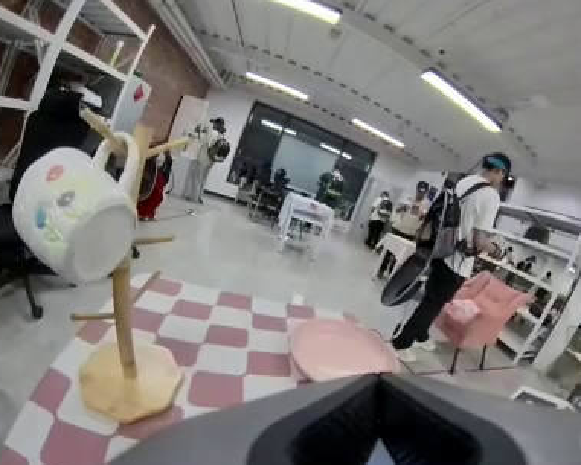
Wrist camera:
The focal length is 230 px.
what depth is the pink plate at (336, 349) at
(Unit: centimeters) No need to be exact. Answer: 49 centimeters
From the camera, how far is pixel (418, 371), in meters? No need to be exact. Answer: 1.30 meters
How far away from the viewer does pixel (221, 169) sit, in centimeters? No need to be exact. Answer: 564 centimeters
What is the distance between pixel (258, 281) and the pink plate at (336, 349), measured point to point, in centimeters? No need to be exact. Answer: 179 centimeters
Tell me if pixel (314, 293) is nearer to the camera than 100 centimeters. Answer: No
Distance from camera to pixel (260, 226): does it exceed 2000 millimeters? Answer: Yes
